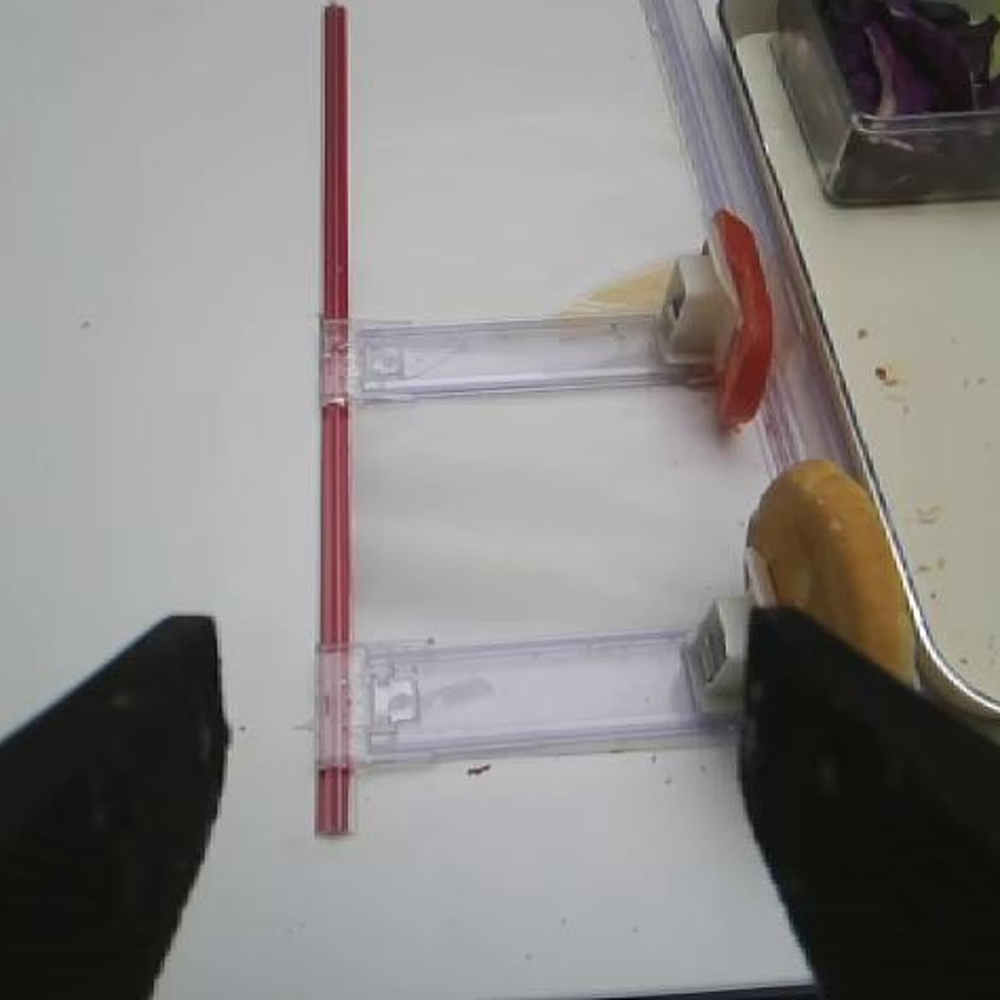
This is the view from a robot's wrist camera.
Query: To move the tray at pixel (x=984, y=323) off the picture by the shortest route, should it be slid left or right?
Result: right
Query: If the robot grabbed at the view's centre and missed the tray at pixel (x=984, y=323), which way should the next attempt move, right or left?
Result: right
